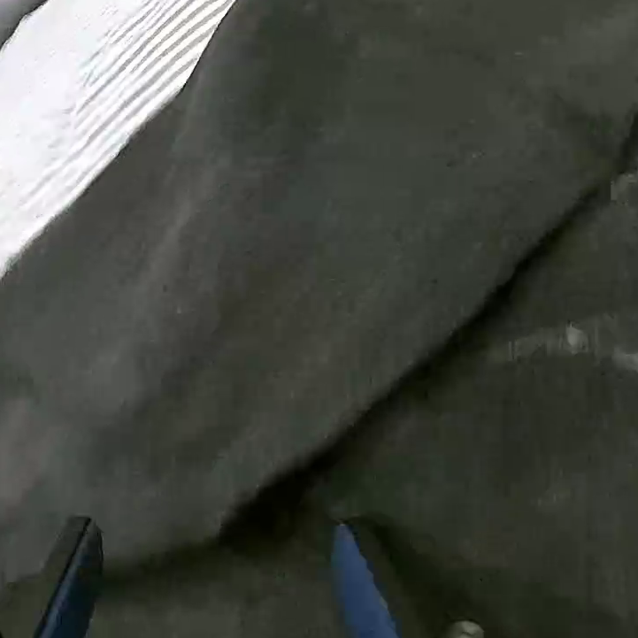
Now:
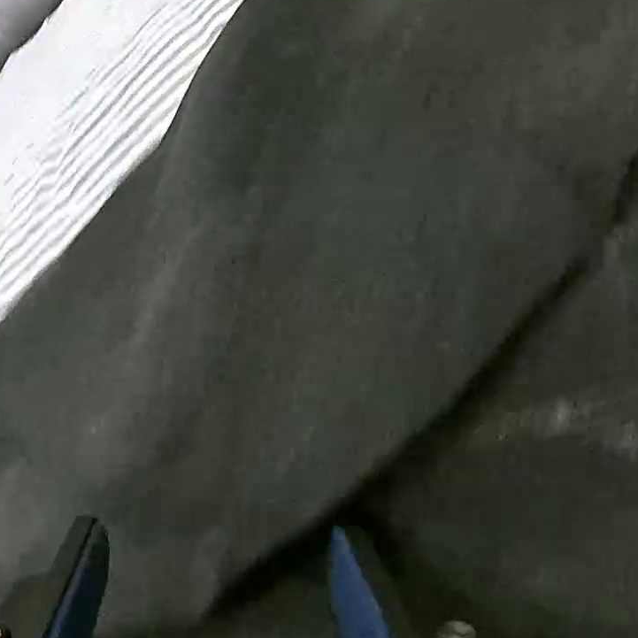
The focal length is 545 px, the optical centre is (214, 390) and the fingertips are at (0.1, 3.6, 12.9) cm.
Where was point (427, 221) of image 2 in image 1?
[440, 163]
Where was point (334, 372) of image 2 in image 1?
[348, 301]
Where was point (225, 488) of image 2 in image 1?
[236, 416]
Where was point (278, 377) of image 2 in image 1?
[289, 309]
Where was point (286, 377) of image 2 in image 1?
[297, 309]
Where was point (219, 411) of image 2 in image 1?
[229, 343]
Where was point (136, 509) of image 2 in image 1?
[145, 441]
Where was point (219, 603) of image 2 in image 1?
[230, 524]
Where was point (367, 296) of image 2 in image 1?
[378, 235]
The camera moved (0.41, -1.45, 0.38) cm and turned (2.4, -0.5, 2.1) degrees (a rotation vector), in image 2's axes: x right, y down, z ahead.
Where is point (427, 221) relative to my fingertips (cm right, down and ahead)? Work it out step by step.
In image 1: (440, 163)
Lens distortion: too large to triangulate
Depth: about 10.6 cm
Right of the camera: about 4.5 cm
Down from the camera: about -3.6 cm
Offset = (right, down, depth) - fingertips = (4.5, -3.6, 10.6) - (0.1, 3.6, 12.9) = (4.4, -7.2, -2.3) cm
If I closed now, would that point be between the fingertips? no
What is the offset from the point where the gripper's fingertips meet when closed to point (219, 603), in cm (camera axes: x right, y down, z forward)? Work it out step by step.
In image 1: (230, 524)
Lens distortion: too large to triangulate
Depth: about 12.5 cm
Right of the camera: about 0.1 cm
Down from the camera: about 5.2 cm
Offset = (right, down, depth) - fingertips = (0.1, 5.2, 12.5) - (0.1, 3.6, 12.9) = (0.0, 1.6, -0.4) cm
If I closed now, would that point be between the fingertips? maybe
